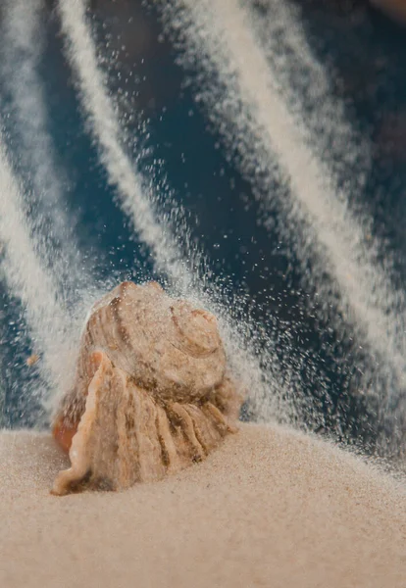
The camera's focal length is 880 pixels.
A gripper closing on the seashell needs an opening of about 0.060 meters.
